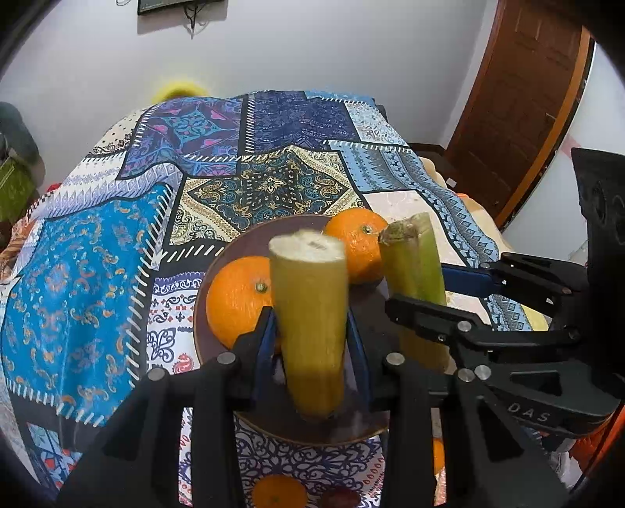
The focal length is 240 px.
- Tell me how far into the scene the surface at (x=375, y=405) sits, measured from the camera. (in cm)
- 6.4 centimetres
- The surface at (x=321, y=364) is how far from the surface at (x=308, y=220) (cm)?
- 14.4 centimetres
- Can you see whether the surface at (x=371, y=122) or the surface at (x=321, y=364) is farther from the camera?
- The surface at (x=371, y=122)
